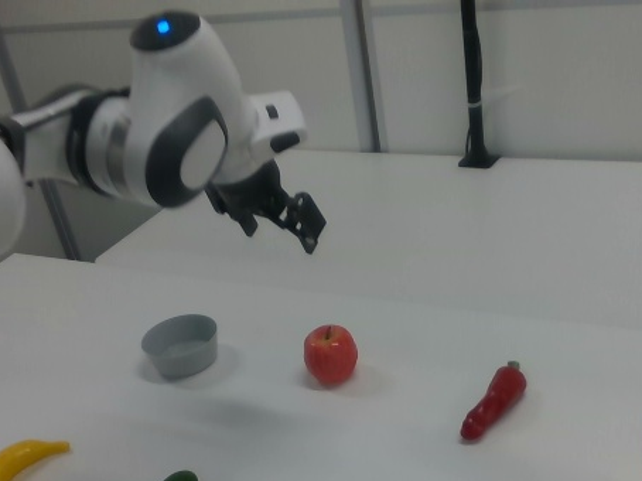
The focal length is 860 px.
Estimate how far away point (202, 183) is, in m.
0.841
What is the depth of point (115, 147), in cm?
80.8
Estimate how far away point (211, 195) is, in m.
1.057
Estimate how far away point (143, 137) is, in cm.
79.7
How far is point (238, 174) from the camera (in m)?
0.932
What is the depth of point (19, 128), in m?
0.785
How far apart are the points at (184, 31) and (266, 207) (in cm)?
25.7
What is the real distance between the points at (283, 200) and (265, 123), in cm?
10.9
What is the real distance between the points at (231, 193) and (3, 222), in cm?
36.1
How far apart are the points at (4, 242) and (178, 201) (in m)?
0.215
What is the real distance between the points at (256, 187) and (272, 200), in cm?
3.9
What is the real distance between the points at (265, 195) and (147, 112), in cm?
20.9
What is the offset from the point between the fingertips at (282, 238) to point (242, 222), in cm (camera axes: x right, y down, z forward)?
-5.0, -1.8, -1.2
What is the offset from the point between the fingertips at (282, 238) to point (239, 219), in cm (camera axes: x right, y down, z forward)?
-5.3, -2.2, -1.4
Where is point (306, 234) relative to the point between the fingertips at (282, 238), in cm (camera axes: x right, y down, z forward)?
3.5, 0.2, -6.2
